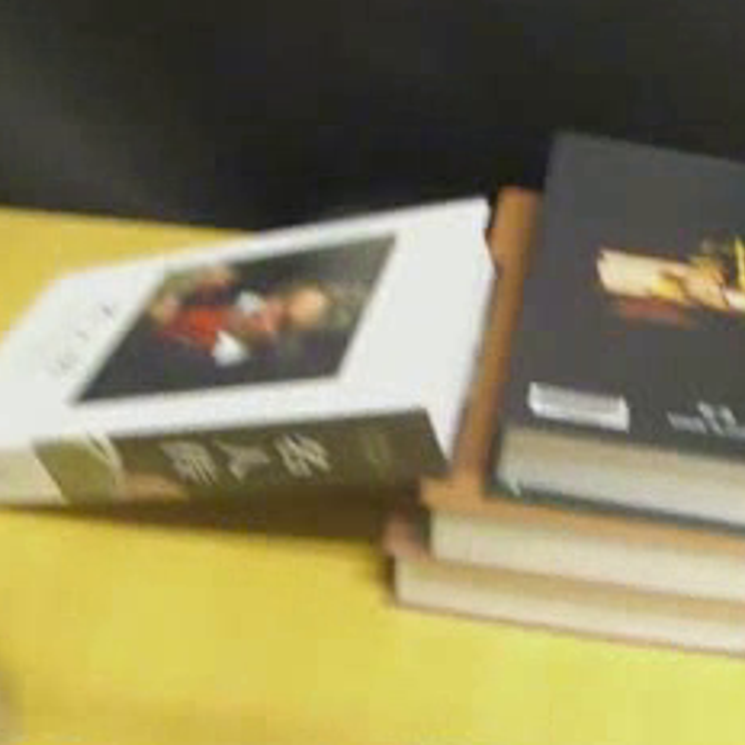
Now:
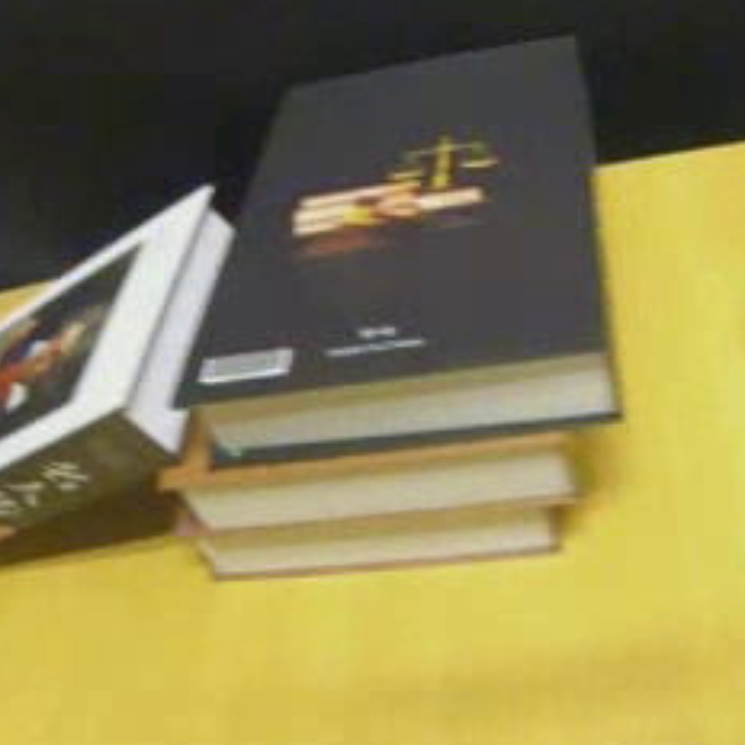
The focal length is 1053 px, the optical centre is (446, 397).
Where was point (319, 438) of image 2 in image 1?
[608, 496]
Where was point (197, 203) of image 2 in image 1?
[469, 215]
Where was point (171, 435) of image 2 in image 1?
[449, 447]
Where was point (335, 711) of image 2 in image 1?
out of view
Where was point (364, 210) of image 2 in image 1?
[670, 285]
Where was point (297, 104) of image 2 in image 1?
[568, 150]
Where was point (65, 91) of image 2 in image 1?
[273, 49]
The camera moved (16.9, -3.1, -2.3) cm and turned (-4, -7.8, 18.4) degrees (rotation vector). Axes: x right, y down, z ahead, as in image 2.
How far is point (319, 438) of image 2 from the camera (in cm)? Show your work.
Match in image 1: (608, 496)
Lens distortion: too large to triangulate
Estimated depth ~ 40.4 cm
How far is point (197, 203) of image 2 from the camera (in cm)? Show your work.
Match in image 1: (469, 215)
Lens distortion: too large to triangulate
Estimated depth ~ 52.6 cm
